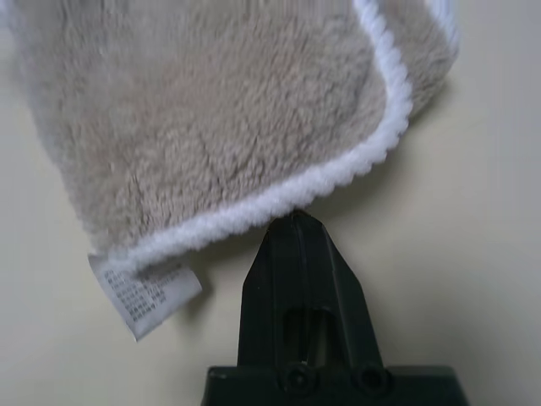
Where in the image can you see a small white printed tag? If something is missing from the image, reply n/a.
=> (150, 296)
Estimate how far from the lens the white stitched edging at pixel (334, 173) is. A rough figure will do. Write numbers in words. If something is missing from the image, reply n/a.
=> eleven centimetres
